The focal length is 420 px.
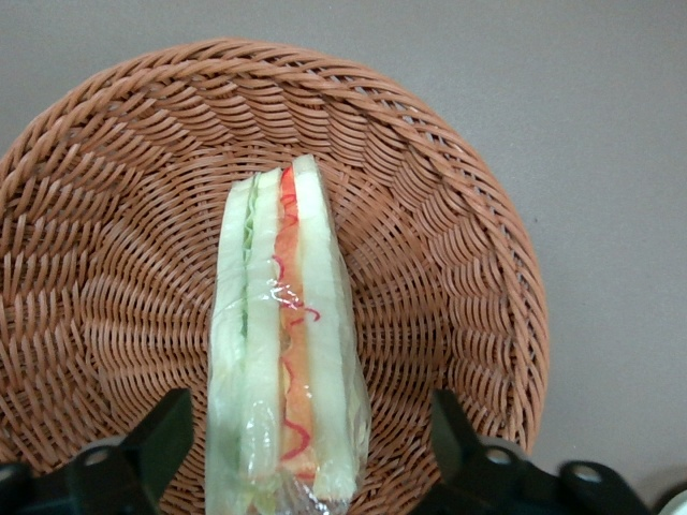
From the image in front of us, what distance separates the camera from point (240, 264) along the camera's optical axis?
0.568 ft

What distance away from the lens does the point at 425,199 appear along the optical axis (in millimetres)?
209

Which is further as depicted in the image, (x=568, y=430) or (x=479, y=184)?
(x=568, y=430)

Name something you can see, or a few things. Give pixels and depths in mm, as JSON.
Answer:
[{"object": "basket", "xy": [451, 258], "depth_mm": 217}, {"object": "sandwich", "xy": [283, 343], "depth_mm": 149}]

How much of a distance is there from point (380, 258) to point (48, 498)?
0.560ft

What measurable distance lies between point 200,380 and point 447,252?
0.162 metres

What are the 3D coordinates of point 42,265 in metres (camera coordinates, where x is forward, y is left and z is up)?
(0.225, 0.165, -0.001)

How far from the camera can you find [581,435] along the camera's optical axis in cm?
25.3

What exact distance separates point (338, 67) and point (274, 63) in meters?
0.028

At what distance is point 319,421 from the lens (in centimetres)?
13.6

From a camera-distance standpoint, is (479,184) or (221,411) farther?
(479,184)

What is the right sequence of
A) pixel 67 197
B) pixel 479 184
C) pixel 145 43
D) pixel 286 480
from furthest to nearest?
pixel 145 43, pixel 67 197, pixel 479 184, pixel 286 480

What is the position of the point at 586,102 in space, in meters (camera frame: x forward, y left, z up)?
(0.227, -0.132, 0.088)

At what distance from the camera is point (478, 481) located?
95 mm

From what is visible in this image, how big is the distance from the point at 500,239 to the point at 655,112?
0.433 ft

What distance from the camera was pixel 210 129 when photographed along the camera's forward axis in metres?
0.218

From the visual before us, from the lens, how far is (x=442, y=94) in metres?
0.231

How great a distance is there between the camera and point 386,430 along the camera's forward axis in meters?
0.243
